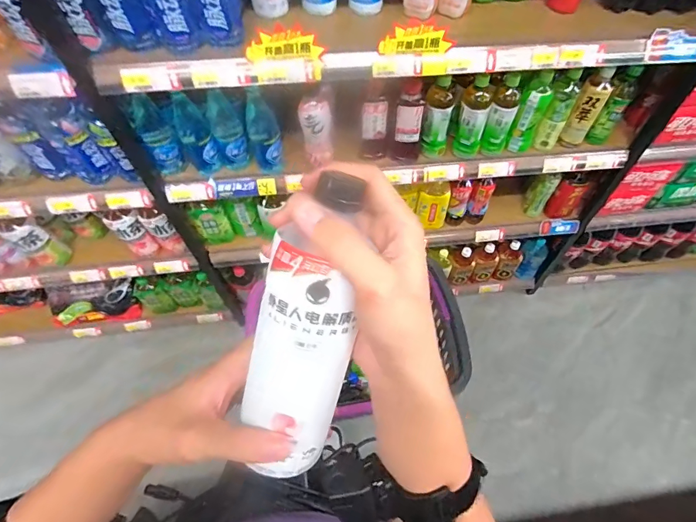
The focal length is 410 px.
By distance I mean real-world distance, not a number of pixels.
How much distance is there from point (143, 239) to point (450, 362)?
92.6 cm

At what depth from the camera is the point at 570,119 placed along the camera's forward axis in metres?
0.948

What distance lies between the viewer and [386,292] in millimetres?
216

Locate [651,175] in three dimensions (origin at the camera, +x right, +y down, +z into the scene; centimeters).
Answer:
(88.2, -24.7, 110.9)

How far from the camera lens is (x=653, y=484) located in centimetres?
131.7

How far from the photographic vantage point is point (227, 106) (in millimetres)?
884

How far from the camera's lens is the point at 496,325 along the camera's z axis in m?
1.606

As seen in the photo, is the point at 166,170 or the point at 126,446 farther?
the point at 166,170

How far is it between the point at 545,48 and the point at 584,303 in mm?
1354

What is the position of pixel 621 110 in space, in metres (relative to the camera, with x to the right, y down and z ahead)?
(0.651, -0.357, 0.914)

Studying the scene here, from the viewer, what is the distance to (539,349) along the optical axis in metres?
1.666

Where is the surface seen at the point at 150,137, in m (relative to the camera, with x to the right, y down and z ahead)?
(-0.417, -0.264, 0.910)

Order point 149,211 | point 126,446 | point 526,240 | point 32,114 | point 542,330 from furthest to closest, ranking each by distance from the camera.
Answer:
point 542,330 → point 526,240 → point 149,211 → point 32,114 → point 126,446

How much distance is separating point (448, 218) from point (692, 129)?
0.656 meters

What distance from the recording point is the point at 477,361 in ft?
5.156

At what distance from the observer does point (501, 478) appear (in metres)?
1.356

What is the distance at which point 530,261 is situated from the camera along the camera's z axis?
149.0cm

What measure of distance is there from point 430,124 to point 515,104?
19.5 centimetres

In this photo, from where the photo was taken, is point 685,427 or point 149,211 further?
point 685,427

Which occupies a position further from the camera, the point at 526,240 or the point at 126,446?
the point at 526,240

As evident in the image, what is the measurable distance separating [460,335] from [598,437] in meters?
0.762

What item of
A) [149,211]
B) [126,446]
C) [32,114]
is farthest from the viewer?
[149,211]

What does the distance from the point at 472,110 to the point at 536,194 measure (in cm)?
45.6
